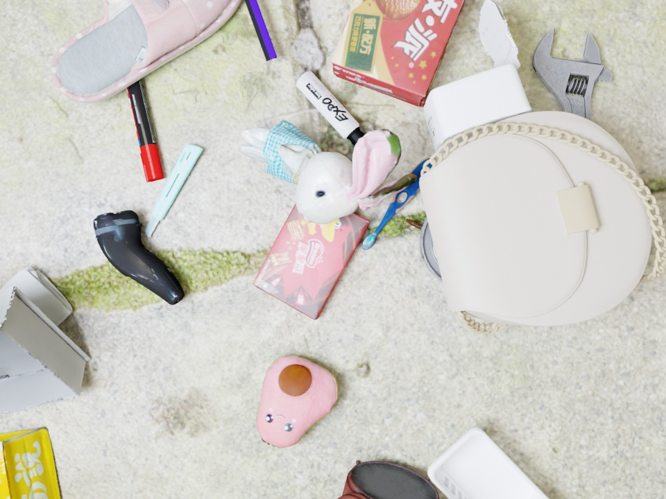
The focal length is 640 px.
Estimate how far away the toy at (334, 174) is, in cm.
70.1
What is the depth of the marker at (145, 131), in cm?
78.1
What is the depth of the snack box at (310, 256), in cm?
75.5
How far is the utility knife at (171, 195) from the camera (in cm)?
78.2
